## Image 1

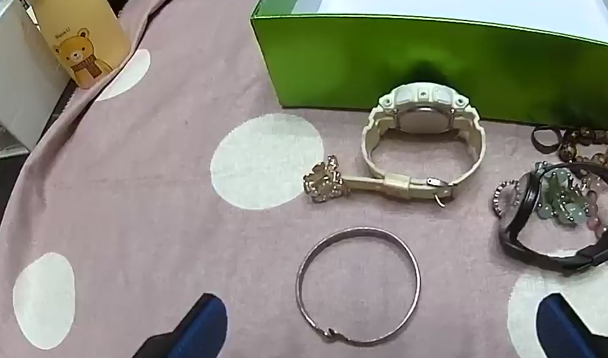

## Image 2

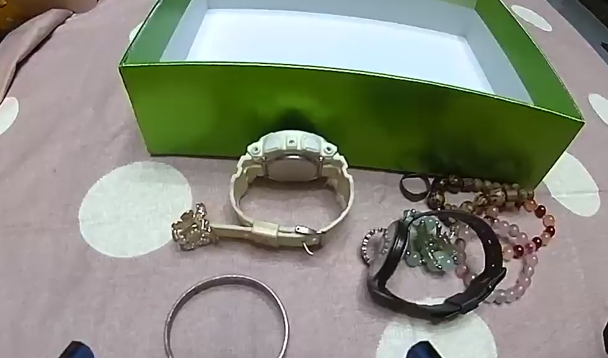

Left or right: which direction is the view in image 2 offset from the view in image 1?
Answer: right
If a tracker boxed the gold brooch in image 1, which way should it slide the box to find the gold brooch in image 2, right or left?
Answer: left
